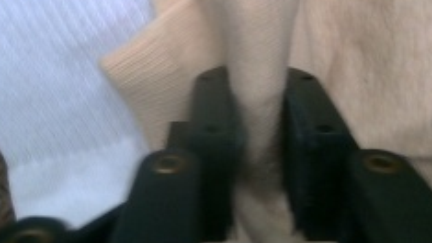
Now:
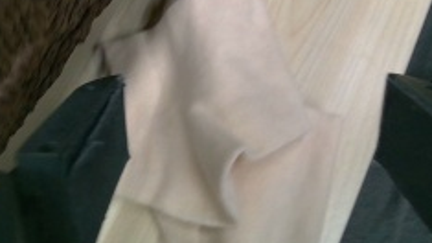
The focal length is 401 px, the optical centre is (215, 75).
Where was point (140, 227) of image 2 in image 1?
out of view
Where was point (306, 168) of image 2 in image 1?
out of view
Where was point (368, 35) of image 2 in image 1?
out of view
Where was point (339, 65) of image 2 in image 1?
out of view
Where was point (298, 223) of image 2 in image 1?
out of view
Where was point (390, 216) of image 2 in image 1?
out of view
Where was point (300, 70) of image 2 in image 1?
out of view
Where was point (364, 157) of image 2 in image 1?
out of view
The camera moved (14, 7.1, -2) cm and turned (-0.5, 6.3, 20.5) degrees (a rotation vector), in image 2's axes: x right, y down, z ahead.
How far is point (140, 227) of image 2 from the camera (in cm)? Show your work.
Match in image 1: out of view, so can't triangulate
Depth by eye ≈ 18.1 cm
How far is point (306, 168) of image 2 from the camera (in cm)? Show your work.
Match in image 1: out of view, so can't triangulate
Depth by eye ≈ 19.3 cm
